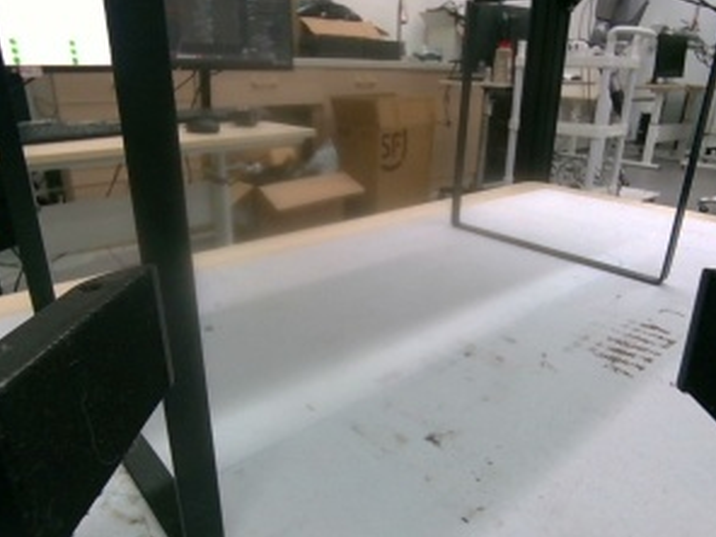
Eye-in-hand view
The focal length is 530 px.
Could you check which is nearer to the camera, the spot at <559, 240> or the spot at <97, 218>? The spot at <559, 240>
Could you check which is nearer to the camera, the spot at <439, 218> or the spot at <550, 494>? The spot at <550, 494>
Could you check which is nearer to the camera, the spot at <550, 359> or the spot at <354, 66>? The spot at <550, 359>
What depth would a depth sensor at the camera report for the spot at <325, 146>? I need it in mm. About 2720 millimeters
